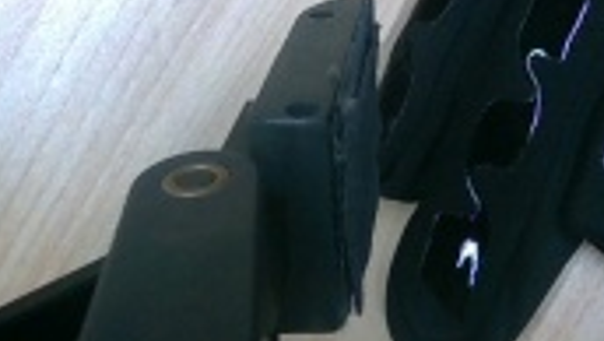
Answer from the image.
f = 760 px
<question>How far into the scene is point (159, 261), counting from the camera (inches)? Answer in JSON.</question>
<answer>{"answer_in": 2.7}</answer>
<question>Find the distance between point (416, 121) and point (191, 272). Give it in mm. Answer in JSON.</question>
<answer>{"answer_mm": 81}</answer>
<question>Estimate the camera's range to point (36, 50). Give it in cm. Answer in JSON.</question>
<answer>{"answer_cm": 15.8}</answer>
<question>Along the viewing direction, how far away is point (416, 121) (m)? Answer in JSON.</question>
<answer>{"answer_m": 0.139}</answer>
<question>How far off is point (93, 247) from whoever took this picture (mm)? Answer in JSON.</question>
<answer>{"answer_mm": 157}</answer>
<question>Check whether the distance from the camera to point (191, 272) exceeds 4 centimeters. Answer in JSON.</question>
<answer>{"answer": true}</answer>
